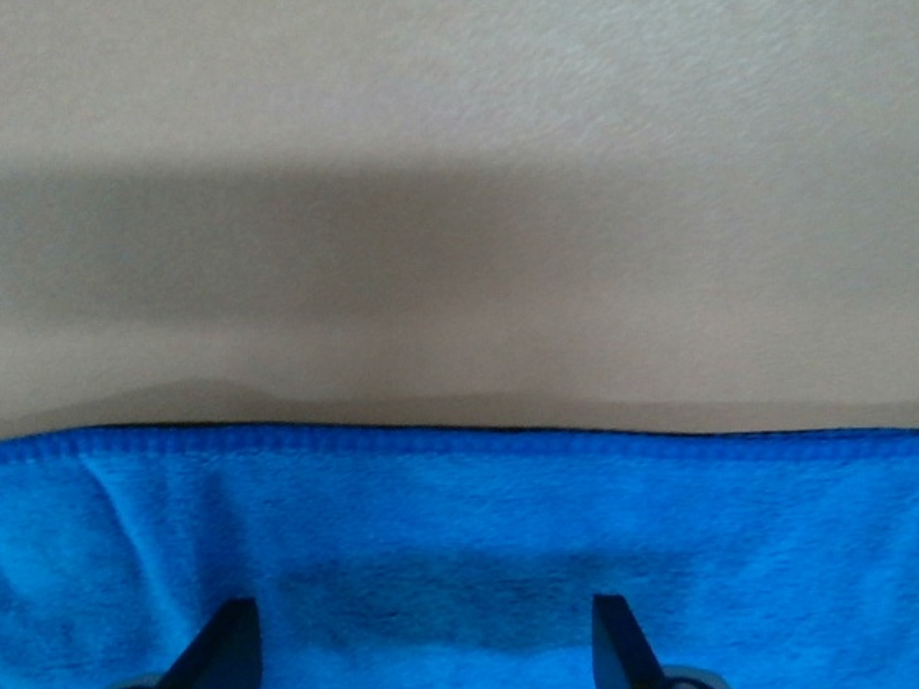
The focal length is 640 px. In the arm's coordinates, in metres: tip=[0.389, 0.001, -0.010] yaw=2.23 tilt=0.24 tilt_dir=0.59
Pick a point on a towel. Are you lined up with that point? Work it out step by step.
Towel: at (421, 568)
Going straight down, the gripper lands at: (425, 614)
Offset right in the image ≈ -0.001 m
Offset up in the image ≈ 0.016 m
Image right, in the arm's axes = (cos(yaw), sin(yaw)) = (cos(2.23), sin(2.23)) = (-0.612, 0.790)
Image up, in the arm's axes = (-sin(yaw), cos(yaw)) = (-0.790, -0.612)
Move = offset right × image right + offset up × image up = -0.001 × (-0.612, 0.790) + 0.016 × (-0.790, -0.612) = (-0.012, -0.011) m
Goal = tip + move = (0.389, 0.001) + (-0.012, -0.011) = (0.377, -0.010) m
Distance to move = √((-0.012)² + (-0.011)²) = 0.016 m
Lined up (within 0.02 m)? 0.016 < 0.02, so yes
